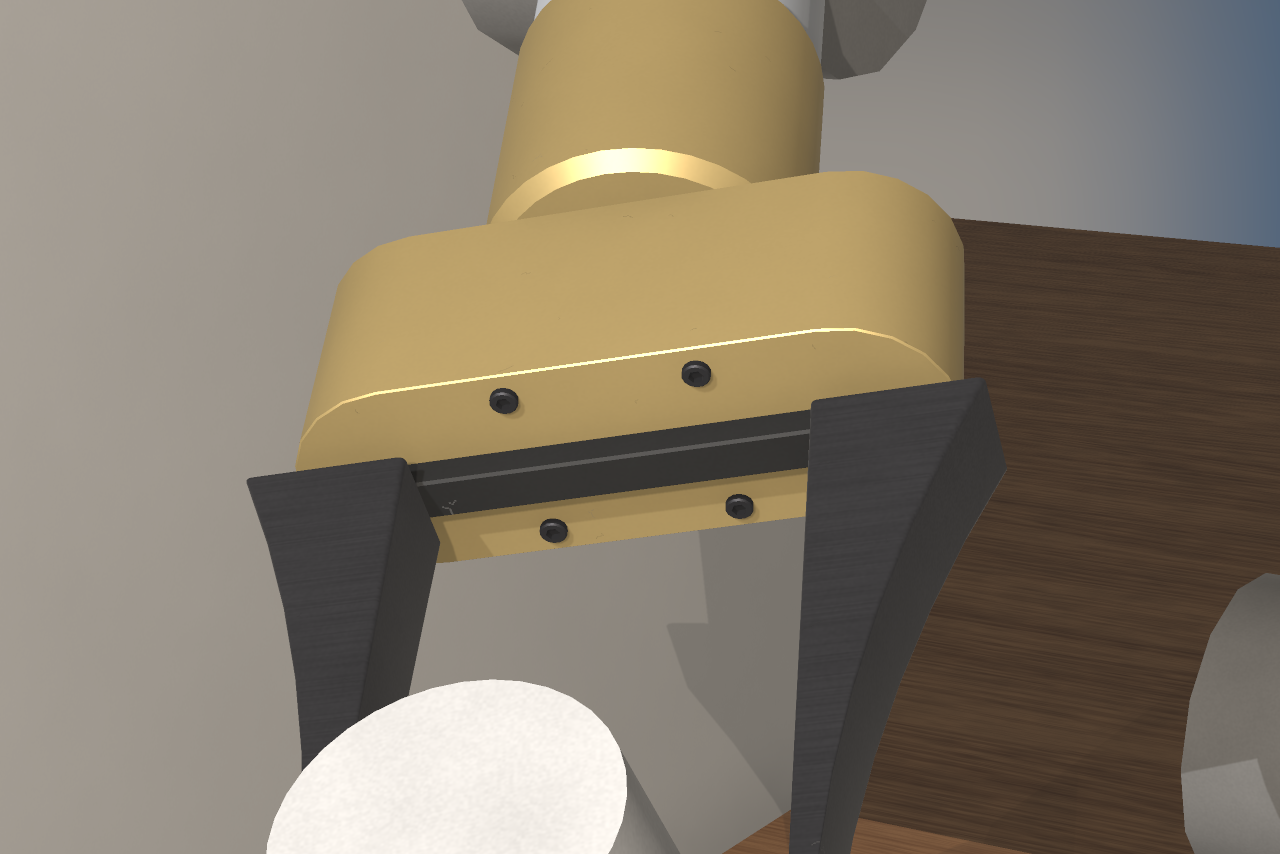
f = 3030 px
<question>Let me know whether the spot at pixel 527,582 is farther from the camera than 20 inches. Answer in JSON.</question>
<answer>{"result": true}</answer>
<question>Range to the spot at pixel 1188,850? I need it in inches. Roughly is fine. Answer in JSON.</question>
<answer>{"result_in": 108}</answer>
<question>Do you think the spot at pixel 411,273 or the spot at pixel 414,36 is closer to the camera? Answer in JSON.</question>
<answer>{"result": "spot at pixel 411,273"}</answer>
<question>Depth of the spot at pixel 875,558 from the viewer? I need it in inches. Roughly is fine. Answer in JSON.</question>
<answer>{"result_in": 19}</answer>
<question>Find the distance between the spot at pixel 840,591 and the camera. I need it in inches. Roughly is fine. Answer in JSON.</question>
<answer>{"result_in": 19}</answer>
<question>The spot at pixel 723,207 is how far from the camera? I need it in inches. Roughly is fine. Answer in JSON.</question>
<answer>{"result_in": 21}</answer>
